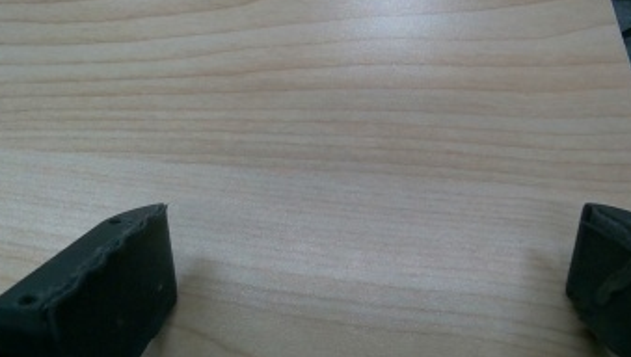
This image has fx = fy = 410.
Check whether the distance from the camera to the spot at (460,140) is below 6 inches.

Yes.

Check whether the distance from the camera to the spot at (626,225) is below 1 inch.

No.

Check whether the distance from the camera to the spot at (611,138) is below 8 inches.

Yes.

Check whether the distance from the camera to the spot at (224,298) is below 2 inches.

No.

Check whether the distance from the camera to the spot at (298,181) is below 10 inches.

Yes.

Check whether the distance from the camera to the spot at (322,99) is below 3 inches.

No.

